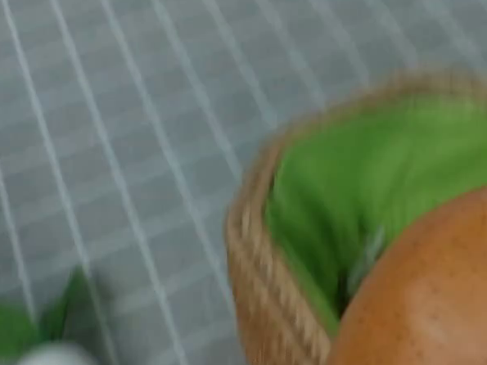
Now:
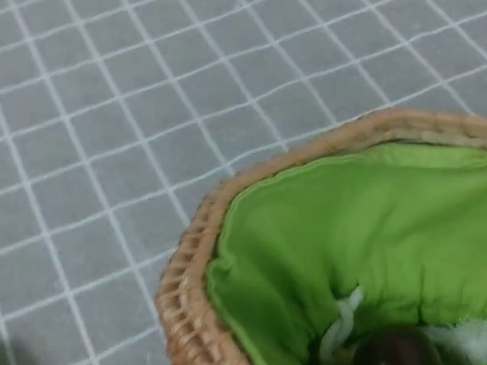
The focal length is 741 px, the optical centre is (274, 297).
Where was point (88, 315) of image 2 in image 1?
[156, 257]
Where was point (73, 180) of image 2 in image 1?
[143, 136]
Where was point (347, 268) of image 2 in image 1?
[373, 212]
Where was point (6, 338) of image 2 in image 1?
[89, 276]
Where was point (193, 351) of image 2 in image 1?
[252, 275]
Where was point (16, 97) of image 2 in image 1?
[95, 57]
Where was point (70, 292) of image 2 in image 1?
[141, 237]
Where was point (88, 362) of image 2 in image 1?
[156, 298]
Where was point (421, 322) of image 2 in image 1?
hidden
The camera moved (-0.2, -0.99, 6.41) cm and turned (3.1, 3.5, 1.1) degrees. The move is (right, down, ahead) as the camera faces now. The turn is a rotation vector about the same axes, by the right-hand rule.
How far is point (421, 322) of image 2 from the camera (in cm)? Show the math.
Same point in image 1: hidden, so can't triangulate
Depth ≈ 35.7 cm
